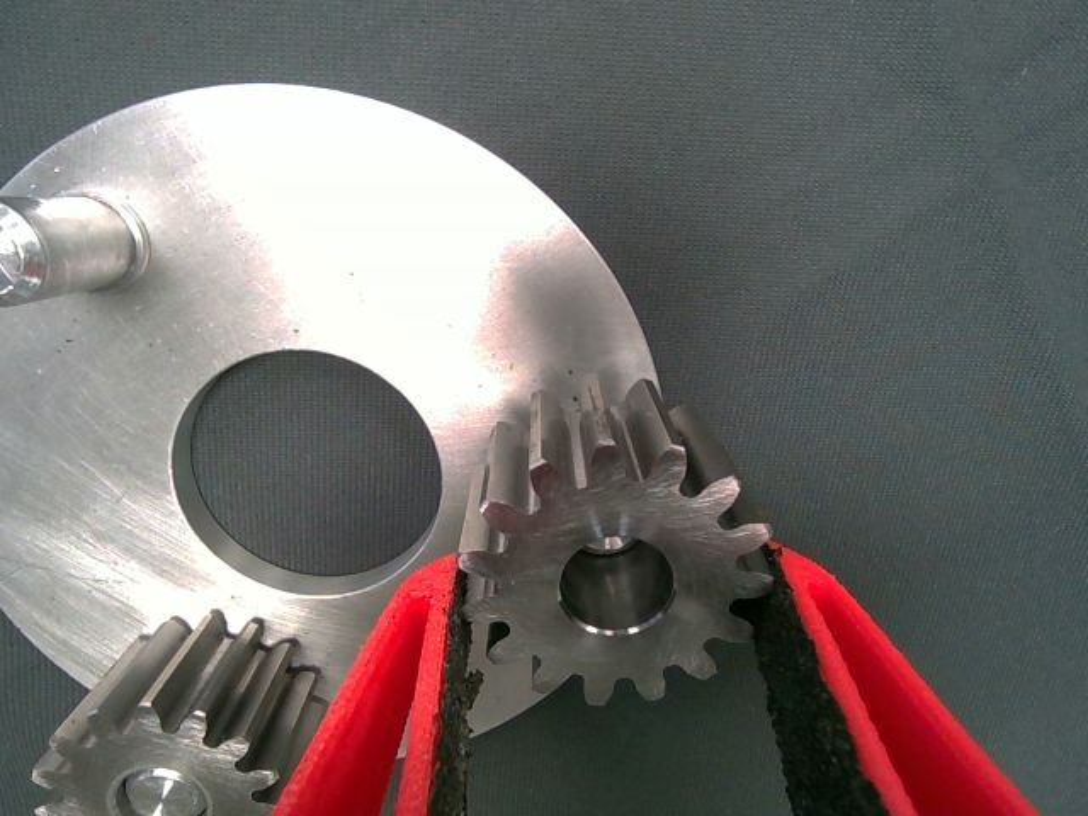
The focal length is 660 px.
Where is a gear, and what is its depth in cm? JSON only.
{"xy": [609, 577], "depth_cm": 9.2}
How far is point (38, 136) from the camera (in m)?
0.110
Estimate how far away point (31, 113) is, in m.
0.108
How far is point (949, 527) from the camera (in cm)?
14.3
